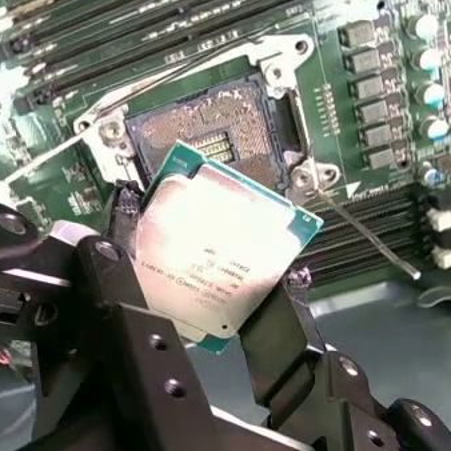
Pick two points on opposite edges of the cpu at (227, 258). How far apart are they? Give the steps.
Actual size ≈ 4.4 cm
Opposite edges: (141, 210), (274, 285)
Size in the image = √((274 - 141)² + (285 - 210)²) = 153 px
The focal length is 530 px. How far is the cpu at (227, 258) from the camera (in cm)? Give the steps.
Distance = focal length × actual size / size in the image = 530 × 4.4 / 153 = 15.2 cm
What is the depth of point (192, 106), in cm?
21.9
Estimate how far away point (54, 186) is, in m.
0.242
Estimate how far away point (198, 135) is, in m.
0.225
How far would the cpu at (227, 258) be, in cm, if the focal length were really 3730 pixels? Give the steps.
Distance = focal length × actual size / size in the image = 3730 × 4.4 / 153 = 107.3 cm
